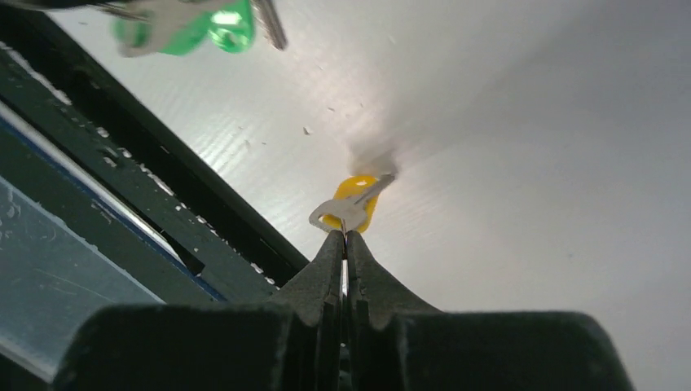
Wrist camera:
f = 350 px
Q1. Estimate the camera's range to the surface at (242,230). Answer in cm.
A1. About 25.5 centimetres.

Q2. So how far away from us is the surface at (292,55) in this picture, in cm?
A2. About 16.2 centimetres.

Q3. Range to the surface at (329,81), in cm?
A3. About 16.5 centimetres.

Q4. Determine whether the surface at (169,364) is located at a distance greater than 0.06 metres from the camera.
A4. No.

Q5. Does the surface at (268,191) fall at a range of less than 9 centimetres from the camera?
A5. No.

